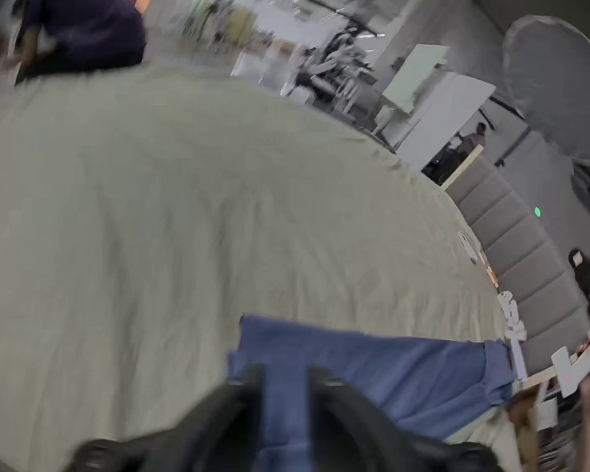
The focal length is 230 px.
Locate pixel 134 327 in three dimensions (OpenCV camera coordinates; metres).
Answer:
(-0.128, 0.069, 0.147)

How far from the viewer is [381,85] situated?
179.54 inches

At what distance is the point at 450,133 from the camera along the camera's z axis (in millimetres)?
2323

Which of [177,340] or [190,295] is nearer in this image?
[177,340]

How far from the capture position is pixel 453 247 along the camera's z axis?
65.3 centimetres

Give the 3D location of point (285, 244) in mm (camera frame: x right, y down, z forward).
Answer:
(-11, 11, 288)

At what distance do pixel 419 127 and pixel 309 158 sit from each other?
3442mm

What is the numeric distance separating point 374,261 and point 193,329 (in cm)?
29.0

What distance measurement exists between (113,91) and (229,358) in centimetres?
61.4

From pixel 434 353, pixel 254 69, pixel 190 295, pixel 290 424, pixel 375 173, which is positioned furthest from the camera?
pixel 254 69

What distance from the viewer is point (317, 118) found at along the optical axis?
30.87 inches

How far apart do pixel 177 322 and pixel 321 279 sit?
17.2cm

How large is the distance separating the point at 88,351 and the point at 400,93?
180.10 inches

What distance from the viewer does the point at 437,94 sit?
2769 millimetres

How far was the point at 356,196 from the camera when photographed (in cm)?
48.6

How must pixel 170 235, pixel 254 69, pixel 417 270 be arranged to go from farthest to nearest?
pixel 254 69 → pixel 417 270 → pixel 170 235

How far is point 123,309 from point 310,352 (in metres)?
0.173

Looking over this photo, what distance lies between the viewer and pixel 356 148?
0.743 meters

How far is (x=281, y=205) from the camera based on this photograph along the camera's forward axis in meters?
0.337

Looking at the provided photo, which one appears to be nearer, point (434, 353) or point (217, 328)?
point (217, 328)

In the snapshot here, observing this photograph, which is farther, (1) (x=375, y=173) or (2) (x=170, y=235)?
(1) (x=375, y=173)

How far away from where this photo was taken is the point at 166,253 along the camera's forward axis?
0.204m

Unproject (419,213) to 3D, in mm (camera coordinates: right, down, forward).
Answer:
(384, -78, 661)
